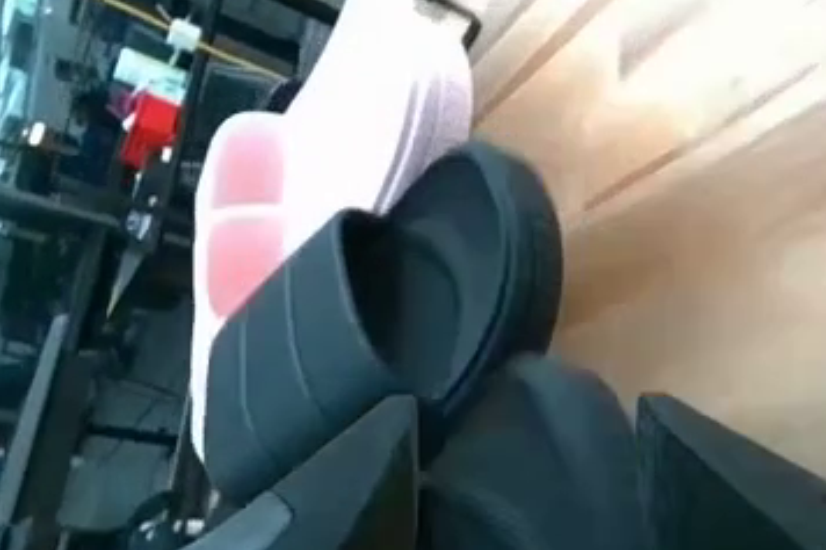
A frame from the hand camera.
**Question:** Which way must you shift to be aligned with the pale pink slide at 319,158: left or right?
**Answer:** left

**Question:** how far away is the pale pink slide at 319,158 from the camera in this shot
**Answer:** 35.2 cm

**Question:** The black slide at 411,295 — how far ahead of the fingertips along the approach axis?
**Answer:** 12.5 cm

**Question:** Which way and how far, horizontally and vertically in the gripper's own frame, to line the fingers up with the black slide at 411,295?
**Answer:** left: 2.8 cm, then down: 2.8 cm

